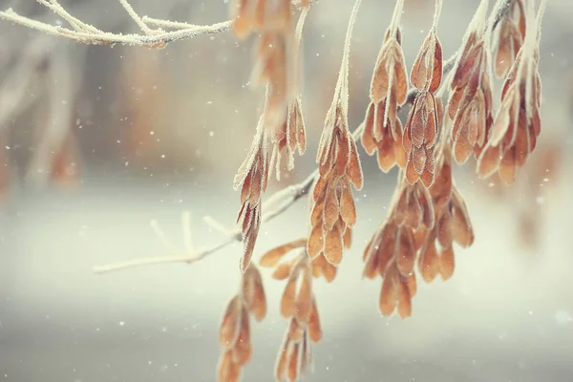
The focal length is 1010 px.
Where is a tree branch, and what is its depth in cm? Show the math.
Position in the image: (271, 202)
Opposite edges: (94, 271), (455, 59)
Apparent size = sqrt((455 - 94)^2 + (271 - 59)^2) = 419 px
True size ≈ 29.7 cm
Depth = focal length * true size / apparent size = 1010 * 29.7 / 419 = 71.6 cm
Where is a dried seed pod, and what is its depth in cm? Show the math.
Position in the image: (515, 119)
Opposite edges: (501, 179), (532, 31)
Apparent size = sqrt((532 - 501)^2 + (179 - 31)^2) = 151 px
True size ≈ 9.4 cm
Depth = focal length * true size / apparent size = 1010 * 9.4 / 151 = 62.9 cm
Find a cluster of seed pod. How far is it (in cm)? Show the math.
Position in the image: (424, 111)
Opposite edges: (413, 183), (434, 27)
Apparent size = sqrt((434 - 413)^2 + (183 - 27)^2) = 157 px
True size ≈ 9.2 cm
Depth = focal length * true size / apparent size = 1010 * 9.2 / 157 = 59.2 cm
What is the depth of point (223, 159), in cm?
86.1
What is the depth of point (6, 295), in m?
0.94
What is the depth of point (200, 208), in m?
0.87
